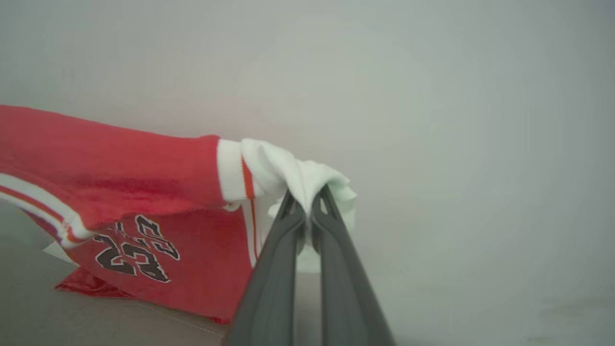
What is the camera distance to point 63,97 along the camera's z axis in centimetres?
29.7

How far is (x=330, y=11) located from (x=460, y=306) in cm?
45.1

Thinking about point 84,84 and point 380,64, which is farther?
point 84,84

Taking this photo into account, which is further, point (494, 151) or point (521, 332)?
point (521, 332)

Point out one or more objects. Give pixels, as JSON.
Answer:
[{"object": "garment", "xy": [110, 168]}]

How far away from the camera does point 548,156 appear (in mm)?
236

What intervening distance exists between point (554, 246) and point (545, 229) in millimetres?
35

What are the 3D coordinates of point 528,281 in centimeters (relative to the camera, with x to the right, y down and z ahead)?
(31.6, 15.8, 31.5)

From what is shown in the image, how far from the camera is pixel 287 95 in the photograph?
9.91 inches

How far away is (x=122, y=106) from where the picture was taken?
0.289 meters

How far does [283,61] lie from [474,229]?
0.306m

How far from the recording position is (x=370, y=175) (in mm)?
279

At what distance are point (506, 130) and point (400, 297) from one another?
0.287m

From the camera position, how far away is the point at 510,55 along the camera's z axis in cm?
20.4

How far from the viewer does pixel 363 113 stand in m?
0.248

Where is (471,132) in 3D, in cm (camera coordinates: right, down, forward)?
(17.2, -3.9, 23.9)

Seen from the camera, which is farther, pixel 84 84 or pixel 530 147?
pixel 84 84

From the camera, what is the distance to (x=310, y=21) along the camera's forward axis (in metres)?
0.218
